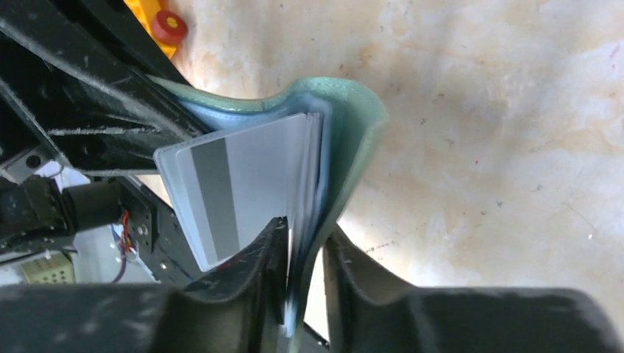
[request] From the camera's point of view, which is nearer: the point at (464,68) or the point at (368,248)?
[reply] The point at (464,68)
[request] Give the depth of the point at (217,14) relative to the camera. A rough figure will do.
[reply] 254 mm
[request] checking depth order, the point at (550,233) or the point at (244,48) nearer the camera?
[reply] The point at (550,233)
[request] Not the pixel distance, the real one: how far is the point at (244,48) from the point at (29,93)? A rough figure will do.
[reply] 149 mm
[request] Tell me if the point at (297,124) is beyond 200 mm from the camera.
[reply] No
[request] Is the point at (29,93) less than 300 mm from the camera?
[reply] Yes
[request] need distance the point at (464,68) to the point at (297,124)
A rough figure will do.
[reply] 89 mm
